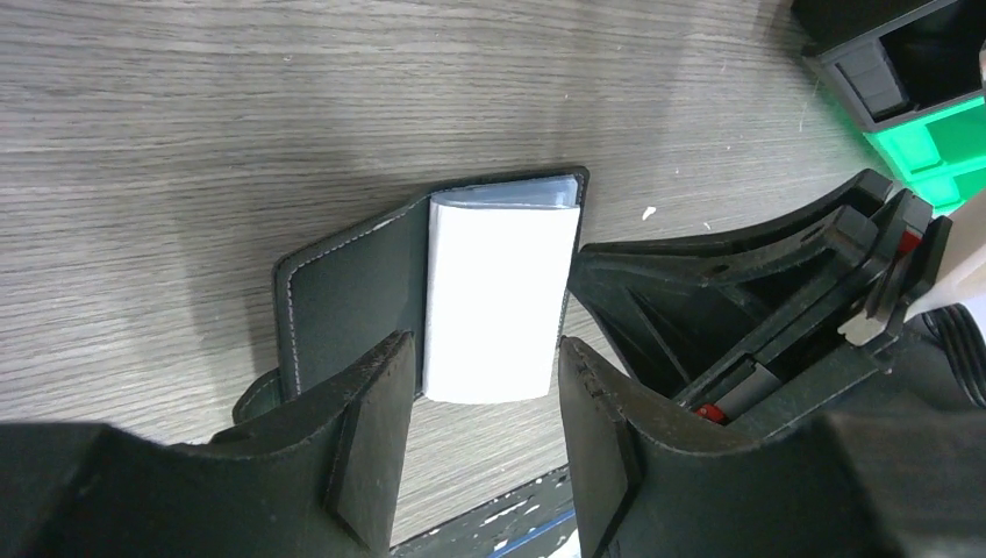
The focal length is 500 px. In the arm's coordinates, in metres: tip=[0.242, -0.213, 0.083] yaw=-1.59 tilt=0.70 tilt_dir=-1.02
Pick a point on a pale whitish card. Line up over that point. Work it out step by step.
Pale whitish card: at (498, 297)
Going straight down, the gripper lands at: (388, 259)
Error right in the image ≈ 0.040 m
Error up in the image ≈ -0.023 m
Image right, in the arm's axes = (cos(yaw), sin(yaw)) = (cos(-1.59), sin(-1.59)) = (-0.019, -1.000)
Image up, in the arm's axes = (-sin(yaw), cos(yaw)) = (1.000, -0.019)
Move = error right * image right + error up * image up = 0.040 * (-0.019, -1.000) + (-0.023) * (1.000, -0.019) = (-0.024, -0.040) m
Target = tip + move = (0.242, -0.213) + (-0.024, -0.040) = (0.218, -0.253) m
Length of the move = sqrt((-0.024)^2 + (-0.040)^2) = 0.047 m
Lined up already (within 0.02 m)? 0.047 >= 0.02, so no
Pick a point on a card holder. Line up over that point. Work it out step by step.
Card holder: at (347, 279)
Going straight down, the gripper lands at: (388, 259)
Error right in the image ≈ -0.017 m
Error up in the image ≈ -0.003 m
Image right, in the arm's axes = (cos(yaw), sin(yaw)) = (cos(-1.59), sin(-1.59)) = (-0.019, -1.000)
Image up, in the arm's axes = (-sin(yaw), cos(yaw)) = (1.000, -0.019)
Move = error right * image right + error up * image up = -0.017 * (-0.019, -1.000) + (-0.003) * (1.000, -0.019) = (-0.003, 0.017) m
Target = tip + move = (0.242, -0.213) + (-0.003, 0.017) = (0.239, -0.196) m
Length of the move = sqrt((-0.003)^2 + 0.017^2) = 0.017 m
Lined up already (within 0.02 m)? 0.017 < 0.02, so yes
